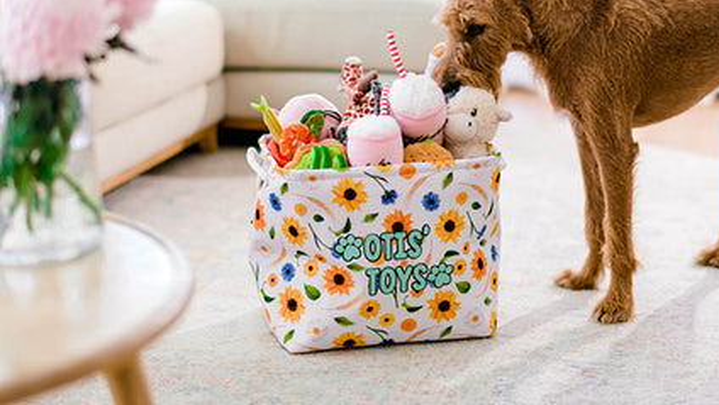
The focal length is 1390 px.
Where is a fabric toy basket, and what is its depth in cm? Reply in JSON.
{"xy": [375, 253], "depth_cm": 196.0}
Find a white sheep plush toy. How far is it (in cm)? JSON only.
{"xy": [472, 122], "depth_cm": 200.8}
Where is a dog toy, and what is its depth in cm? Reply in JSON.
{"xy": [416, 102], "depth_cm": 197.1}
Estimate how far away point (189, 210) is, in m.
2.620
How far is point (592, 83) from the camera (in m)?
2.061
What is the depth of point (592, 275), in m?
2.239
